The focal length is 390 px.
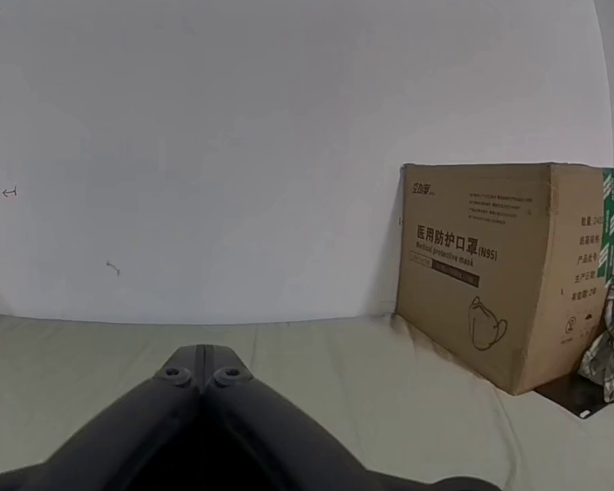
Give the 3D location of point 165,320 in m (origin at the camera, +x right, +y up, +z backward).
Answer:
(-0.424, -0.243, -1.128)

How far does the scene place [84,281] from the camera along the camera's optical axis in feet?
3.385

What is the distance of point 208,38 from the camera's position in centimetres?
100.4

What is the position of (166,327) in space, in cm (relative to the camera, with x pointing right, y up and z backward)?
(-40.3, -25.5, -107.9)

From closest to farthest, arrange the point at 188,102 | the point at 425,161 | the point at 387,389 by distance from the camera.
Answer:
the point at 387,389 < the point at 188,102 < the point at 425,161

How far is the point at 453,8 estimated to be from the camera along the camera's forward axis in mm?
1232

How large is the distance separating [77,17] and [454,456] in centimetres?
144.2

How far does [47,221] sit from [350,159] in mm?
968

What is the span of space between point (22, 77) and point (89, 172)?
38.3 cm

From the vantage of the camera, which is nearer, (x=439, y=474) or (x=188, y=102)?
(x=439, y=474)

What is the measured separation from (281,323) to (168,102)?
76.5 cm

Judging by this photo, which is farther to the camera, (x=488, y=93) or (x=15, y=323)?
(x=488, y=93)

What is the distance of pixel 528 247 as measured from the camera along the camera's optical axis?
783 mm

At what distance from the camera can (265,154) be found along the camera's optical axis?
1124 millimetres

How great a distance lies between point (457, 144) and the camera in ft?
4.338

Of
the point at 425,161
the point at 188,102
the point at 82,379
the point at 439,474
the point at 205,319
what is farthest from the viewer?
the point at 425,161

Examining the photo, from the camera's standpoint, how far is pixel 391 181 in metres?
1.269

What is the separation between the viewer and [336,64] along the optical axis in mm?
1138

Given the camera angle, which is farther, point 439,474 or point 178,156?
point 178,156

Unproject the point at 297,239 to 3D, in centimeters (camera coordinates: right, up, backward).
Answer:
(-2.9, 2.0, -120.5)

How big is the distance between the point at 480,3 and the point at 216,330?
1550 millimetres

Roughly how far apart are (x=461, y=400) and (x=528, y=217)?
408 millimetres

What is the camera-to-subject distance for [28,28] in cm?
82.0
